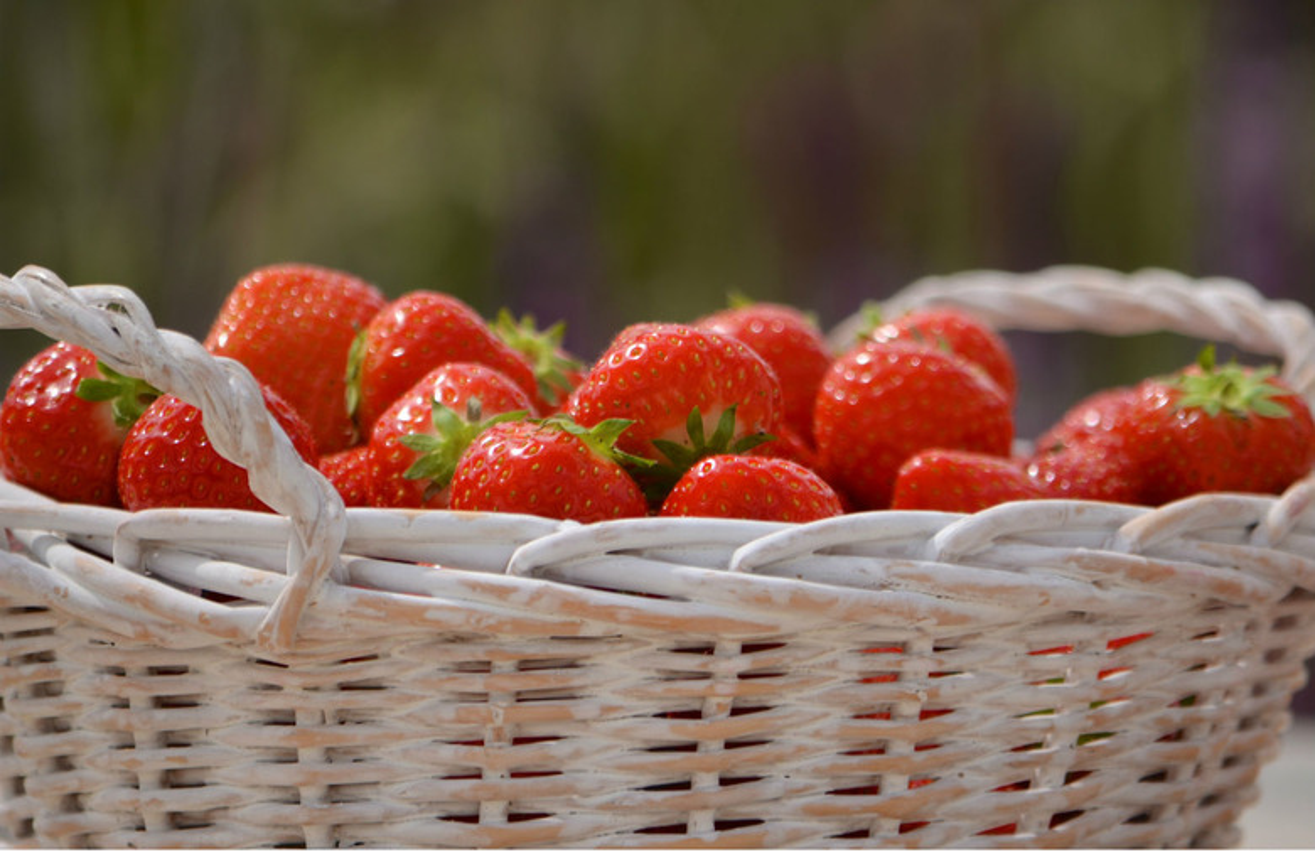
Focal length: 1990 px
- What's the range from the camera to the green calyx at (695, 452)? Roughly is fine. Tell me briefly.
- The depth is 35 cm.
- The ripe red strawberry at (676, 387) is how far from the camera? Roughly is fine. Tell me briefly.
- About 35 cm from the camera.
- Straight-line distance, the ripe red strawberry at (676, 387) to the surface at (847, 690)? Roughly is fine. Tell me briefly.
- Just about 7 cm.
- Camera distance of the surface at (847, 690)? Roughly is fine. Tell me briefly.
- 30 cm, roughly.
- Compute the depth of the surface at (1159, 593) in camera coordinates. Roughly is fine. Tell me briefly.
- Roughly 32 cm from the viewpoint.
- I need the actual distance from the surface at (1159, 593) to the green calyx at (695, 452), not the on-screen one. Roughly is fine. Tell me briefly.
- Around 8 cm.
- Tell me how far into the scene the surface at (916, 557) sits, measured from the camera. Roughly is fine. Tell me briefly.
- Around 30 cm.
- Please report the distance between the lens and the surface at (1253, 625). Roughly is fine. Tell me briefly.
- 34 cm from the camera.
